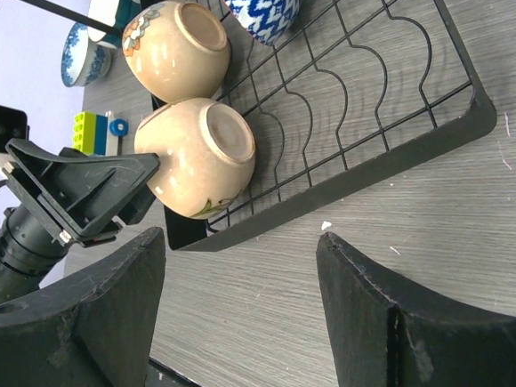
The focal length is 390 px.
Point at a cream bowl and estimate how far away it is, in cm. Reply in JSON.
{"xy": [196, 132], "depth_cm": 31.5}
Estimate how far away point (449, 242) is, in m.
0.27
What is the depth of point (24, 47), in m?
0.76
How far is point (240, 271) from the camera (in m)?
0.41
